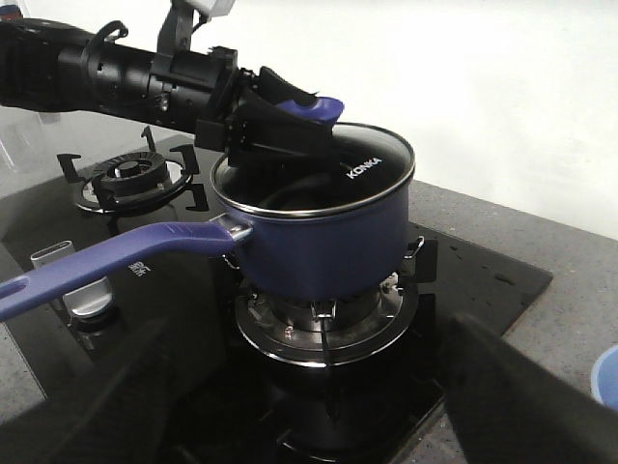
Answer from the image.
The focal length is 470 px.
Prompt: Would you need to add to the long blue handle at pixel (x=48, y=282)'s x-coordinate to reach the centre's x?
Options: no | yes
Response: yes

Prompt: After a horizontal flip (left swapped with right), which half of the image would the long blue handle at pixel (x=48, y=282) be in, right or left?
Options: left | right
Response: right

